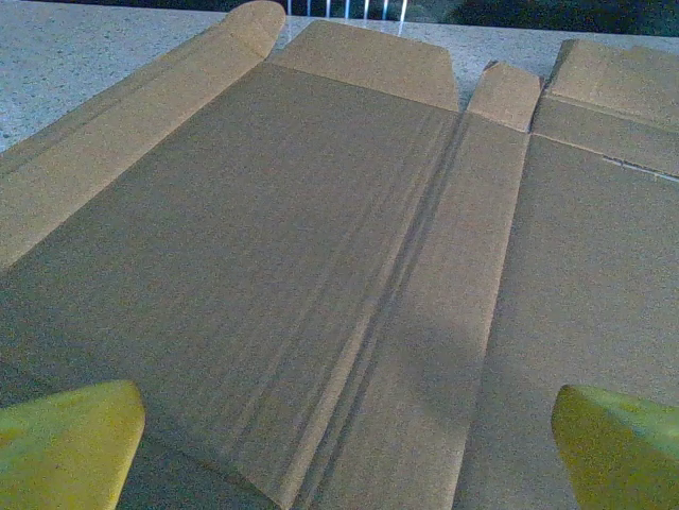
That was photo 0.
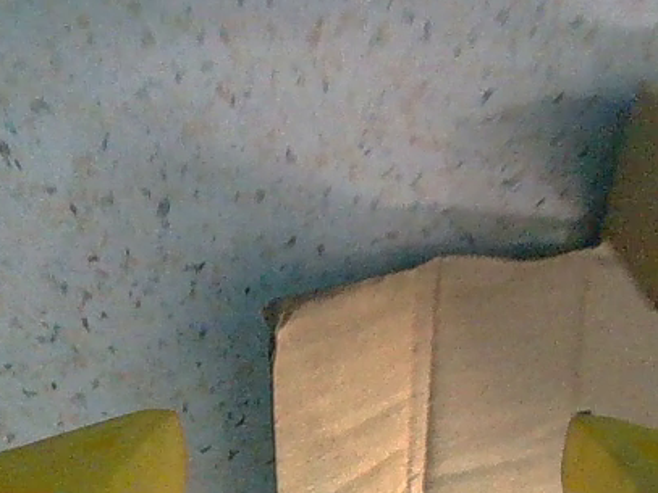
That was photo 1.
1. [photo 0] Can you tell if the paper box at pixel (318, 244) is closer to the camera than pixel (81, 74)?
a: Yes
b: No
a: Yes
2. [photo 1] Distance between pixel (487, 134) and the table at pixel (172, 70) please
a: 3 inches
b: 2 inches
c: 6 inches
a: 3 inches
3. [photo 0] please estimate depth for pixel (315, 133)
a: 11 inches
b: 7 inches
a: 11 inches
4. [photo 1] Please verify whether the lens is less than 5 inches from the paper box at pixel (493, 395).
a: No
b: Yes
a: No
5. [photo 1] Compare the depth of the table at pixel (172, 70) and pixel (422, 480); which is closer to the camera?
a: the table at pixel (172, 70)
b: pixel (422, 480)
a: the table at pixel (172, 70)
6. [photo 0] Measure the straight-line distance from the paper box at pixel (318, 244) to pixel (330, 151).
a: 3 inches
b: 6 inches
a: 3 inches
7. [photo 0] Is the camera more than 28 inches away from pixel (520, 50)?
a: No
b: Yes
a: No
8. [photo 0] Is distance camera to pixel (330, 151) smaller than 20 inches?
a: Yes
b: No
a: Yes
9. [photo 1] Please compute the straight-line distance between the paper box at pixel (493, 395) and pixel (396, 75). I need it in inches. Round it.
4 inches.
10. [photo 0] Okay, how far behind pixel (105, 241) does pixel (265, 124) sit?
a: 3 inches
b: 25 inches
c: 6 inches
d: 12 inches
a: 3 inches
